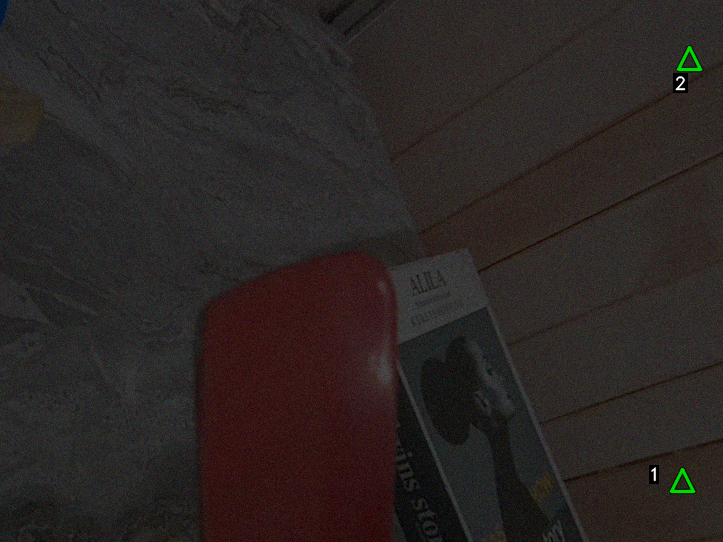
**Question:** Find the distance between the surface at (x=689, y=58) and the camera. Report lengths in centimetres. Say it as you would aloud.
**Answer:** Fifty-nine centimetres.

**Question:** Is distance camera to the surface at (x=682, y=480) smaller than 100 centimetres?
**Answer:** Yes.

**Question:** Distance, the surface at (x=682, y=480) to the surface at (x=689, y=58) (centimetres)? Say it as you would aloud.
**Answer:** Thirty centimetres.

